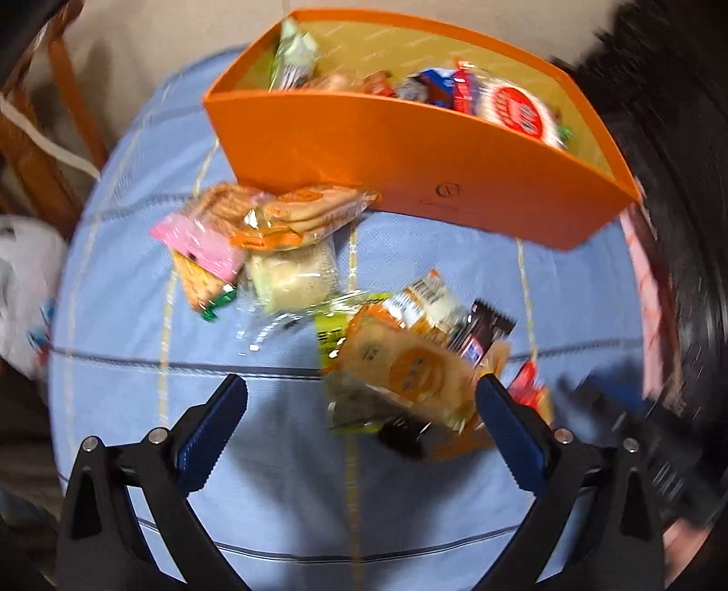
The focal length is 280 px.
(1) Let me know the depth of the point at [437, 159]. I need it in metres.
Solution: 0.155 metres
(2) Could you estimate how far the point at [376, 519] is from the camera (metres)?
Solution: 0.168 metres
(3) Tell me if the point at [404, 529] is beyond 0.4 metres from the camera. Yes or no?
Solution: no
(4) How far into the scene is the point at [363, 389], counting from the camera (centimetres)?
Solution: 16.0 centimetres
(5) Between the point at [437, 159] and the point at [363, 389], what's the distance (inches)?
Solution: 5.8 inches
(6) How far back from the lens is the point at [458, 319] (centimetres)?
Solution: 17.9 centimetres
